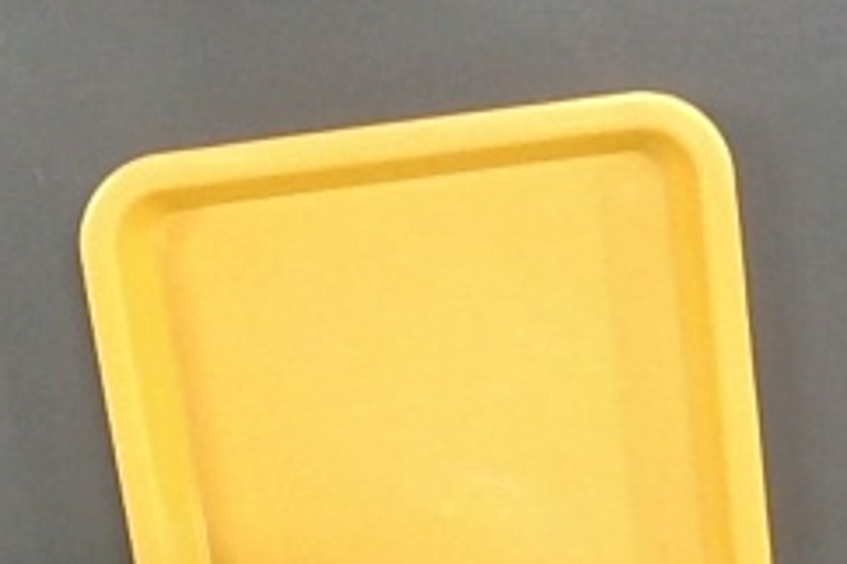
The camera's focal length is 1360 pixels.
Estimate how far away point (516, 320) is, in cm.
57.6
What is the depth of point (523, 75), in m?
0.561
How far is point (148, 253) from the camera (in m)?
0.565
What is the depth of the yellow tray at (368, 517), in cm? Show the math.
Physical size: about 26.7 cm
Edge pixels: (129, 548), (765, 468)
Apparent size = sqrt((765 - 129)^2 + (548 - 468)^2) = 641 px
Depth = focal length * physical size / apparent size = 1360 * 26.7 / 641 = 56.6 cm
